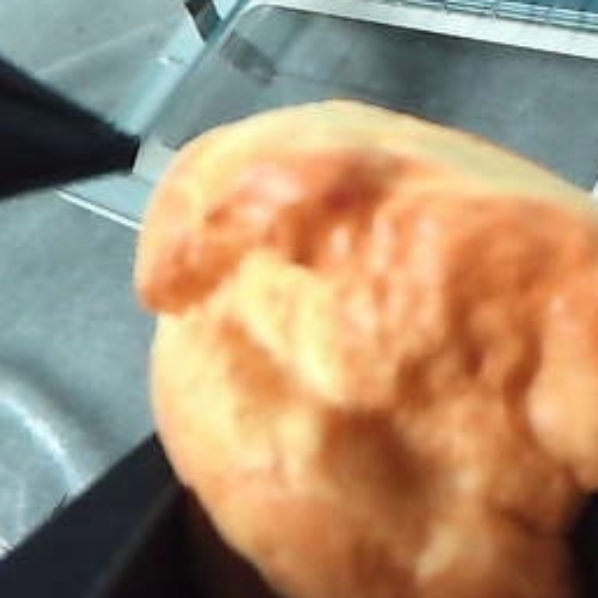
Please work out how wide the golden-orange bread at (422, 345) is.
0.042 m
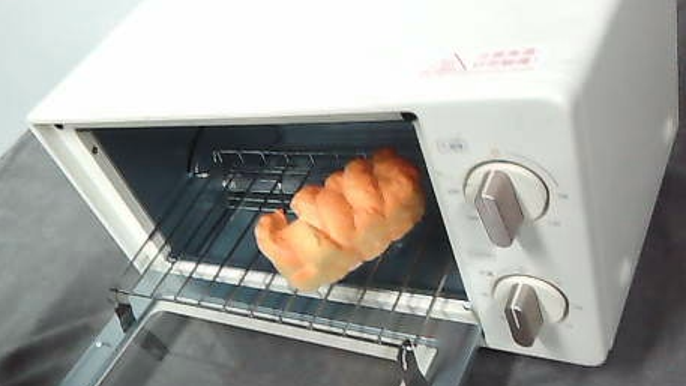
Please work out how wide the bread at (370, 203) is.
0.052 m
